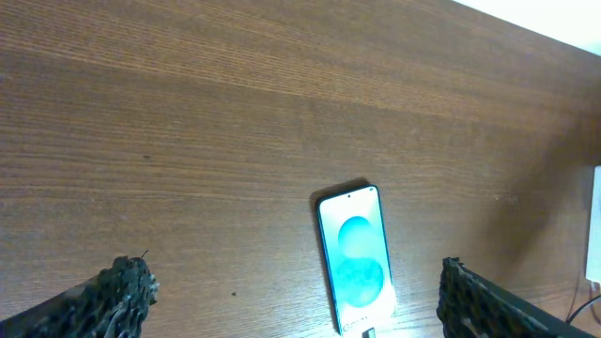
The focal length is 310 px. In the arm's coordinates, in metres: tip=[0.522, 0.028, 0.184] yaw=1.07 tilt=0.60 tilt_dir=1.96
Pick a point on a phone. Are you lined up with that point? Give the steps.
Phone: at (349, 210)
Spot straight below the gripper: (213, 207)
Error right in the image ≈ 0.136 m
Error up in the image ≈ -0.007 m
Image right, in the arm's axes = (cos(yaw), sin(yaw)) = (cos(1.07), sin(1.07)) = (0.480, 0.877)
Image up, in the arm's axes = (-sin(yaw), cos(yaw)) = (-0.877, 0.480)
Move = error right × image right + error up × image up = 0.136 × (0.480, 0.877) + (-0.007) × (-0.877, 0.480) = (0.071, 0.116) m
New position = tip + move = (0.522, 0.028) + (0.071, 0.116) = (0.593, 0.144) m
Length of the move = √(0.071² + 0.116²) = 0.136 m
Lined up (within 0.02 m)? 0.136 ≥ 0.02, so no
